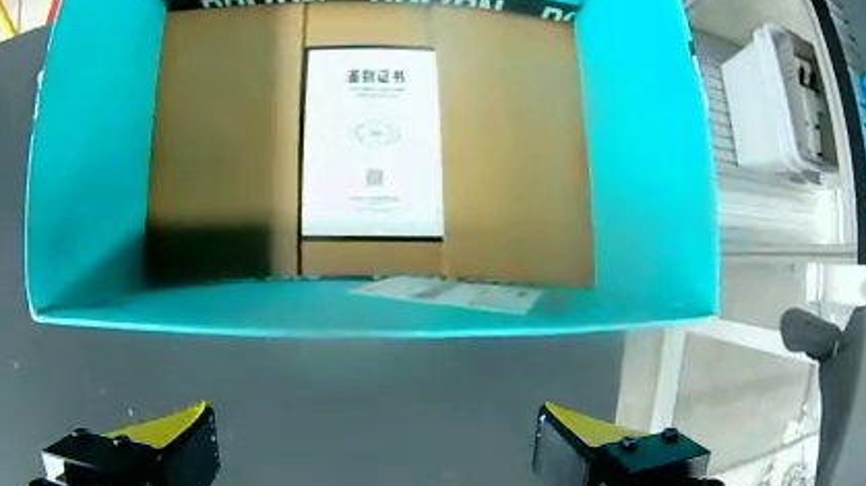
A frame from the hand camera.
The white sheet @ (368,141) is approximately 11.2 centimeters in width.
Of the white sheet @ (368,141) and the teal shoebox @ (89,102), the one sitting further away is the white sheet.
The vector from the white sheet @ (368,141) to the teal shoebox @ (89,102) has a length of 22.1 centimeters.
